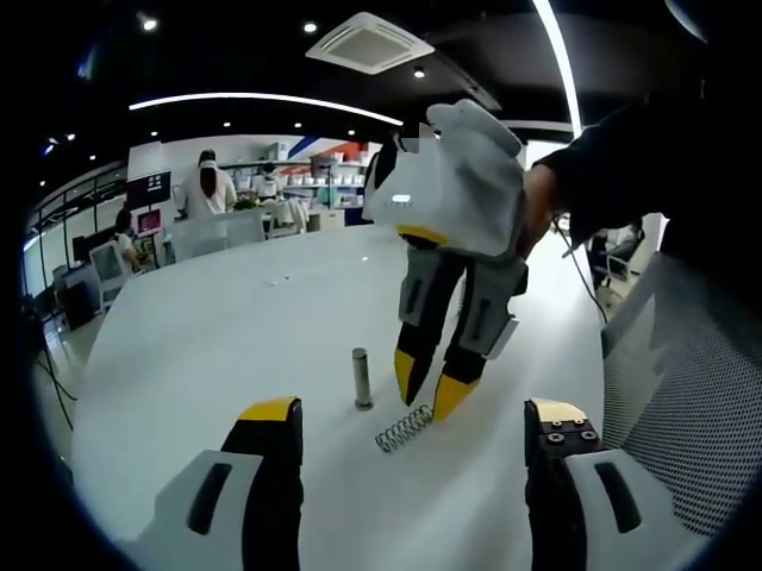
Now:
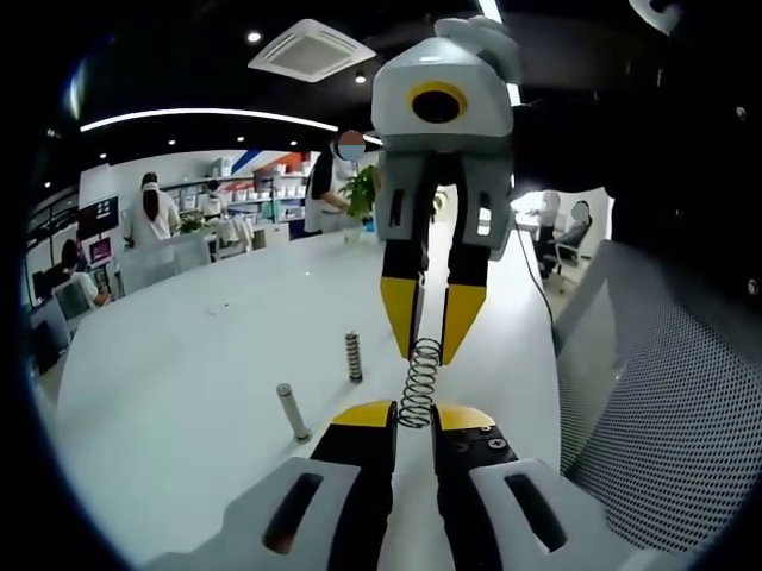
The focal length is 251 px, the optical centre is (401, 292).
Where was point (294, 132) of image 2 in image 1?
[352, 122]
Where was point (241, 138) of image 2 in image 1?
[298, 124]
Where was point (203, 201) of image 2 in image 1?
[257, 182]
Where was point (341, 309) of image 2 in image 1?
hidden
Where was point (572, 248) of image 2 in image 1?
[622, 261]
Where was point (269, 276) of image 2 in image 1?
[328, 257]
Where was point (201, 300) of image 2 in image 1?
[258, 273]
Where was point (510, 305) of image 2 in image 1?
[562, 309]
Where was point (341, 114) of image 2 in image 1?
[400, 107]
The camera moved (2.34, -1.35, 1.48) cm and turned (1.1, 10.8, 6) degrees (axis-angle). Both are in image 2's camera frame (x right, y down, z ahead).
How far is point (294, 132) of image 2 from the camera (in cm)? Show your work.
Same point in image 1: (352, 122)
Lens distortion: too large to triangulate
Depth ≈ 353.7 cm
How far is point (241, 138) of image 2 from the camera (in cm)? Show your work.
Same point in image 1: (298, 124)
Lens distortion: too large to triangulate
Depth ≈ 286.5 cm
